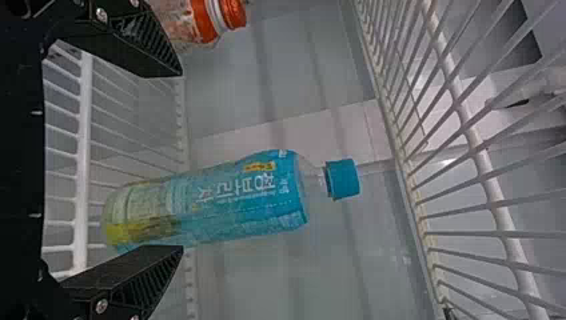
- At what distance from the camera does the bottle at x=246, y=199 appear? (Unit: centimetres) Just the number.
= 21.4
